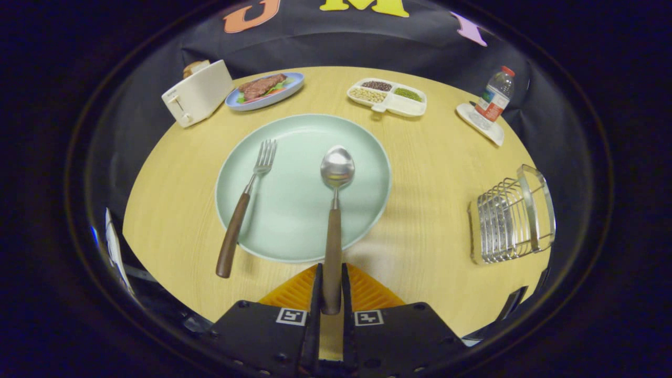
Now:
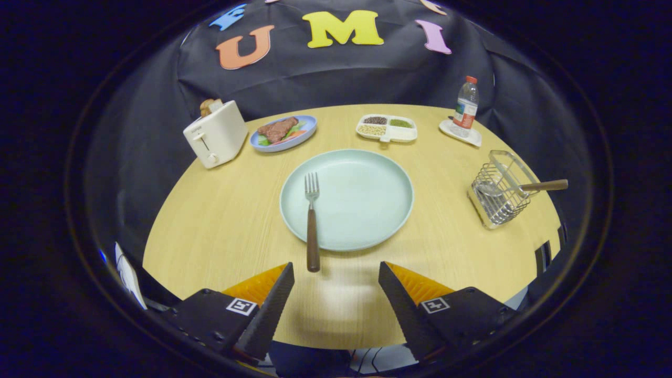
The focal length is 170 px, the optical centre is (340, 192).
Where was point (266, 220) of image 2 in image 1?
[211, 196]
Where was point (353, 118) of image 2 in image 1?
[351, 79]
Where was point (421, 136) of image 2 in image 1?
[430, 113]
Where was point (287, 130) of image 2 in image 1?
[269, 88]
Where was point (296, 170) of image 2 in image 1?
[254, 133]
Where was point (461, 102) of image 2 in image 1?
[491, 90]
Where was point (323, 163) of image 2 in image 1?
[289, 128]
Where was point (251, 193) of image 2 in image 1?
[208, 160]
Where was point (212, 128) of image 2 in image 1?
[187, 91]
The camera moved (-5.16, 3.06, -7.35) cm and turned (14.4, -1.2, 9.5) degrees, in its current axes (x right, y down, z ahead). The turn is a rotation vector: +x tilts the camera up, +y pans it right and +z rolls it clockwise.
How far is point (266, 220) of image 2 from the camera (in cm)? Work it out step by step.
Match in image 1: (211, 196)
Lens distortion: too large to triangulate
Depth by eye ≈ 25.4 cm
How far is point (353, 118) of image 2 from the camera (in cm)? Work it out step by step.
Match in image 1: (351, 79)
Lens distortion: too large to triangulate
Depth by eye ≈ 51.2 cm
